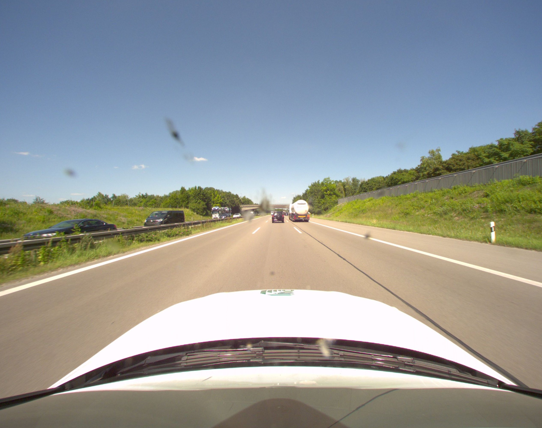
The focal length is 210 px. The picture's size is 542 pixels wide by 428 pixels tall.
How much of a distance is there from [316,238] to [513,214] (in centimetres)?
1295

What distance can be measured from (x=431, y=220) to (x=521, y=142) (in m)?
36.4

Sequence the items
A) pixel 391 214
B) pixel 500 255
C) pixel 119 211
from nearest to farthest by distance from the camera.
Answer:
pixel 500 255, pixel 391 214, pixel 119 211

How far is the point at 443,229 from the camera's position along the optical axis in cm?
1543

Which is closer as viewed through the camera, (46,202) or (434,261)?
(434,261)

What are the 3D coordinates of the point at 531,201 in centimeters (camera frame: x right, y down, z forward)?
(1619, -76, 1258)

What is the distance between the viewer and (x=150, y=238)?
36.5 feet

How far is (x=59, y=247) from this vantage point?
711 cm

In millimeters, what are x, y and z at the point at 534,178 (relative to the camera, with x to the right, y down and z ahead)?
(18905, -2515, 14481)

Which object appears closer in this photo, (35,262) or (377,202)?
(35,262)

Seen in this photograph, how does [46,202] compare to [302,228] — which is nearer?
[302,228]

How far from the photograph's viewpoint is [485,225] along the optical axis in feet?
43.9

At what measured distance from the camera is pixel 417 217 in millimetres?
20441

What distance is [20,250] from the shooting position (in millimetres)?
5674

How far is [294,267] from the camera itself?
5.75 meters

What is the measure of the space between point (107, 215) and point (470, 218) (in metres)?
51.0

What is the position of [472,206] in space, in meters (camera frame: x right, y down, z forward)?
(15.79, -0.58, 15.93)

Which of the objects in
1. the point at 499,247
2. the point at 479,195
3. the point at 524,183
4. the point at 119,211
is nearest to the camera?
the point at 499,247

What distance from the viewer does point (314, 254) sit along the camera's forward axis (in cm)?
739

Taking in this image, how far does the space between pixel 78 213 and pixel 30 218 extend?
682 centimetres

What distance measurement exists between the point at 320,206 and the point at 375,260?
62.9 meters

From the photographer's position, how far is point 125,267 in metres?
6.04

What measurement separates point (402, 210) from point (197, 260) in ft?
85.0
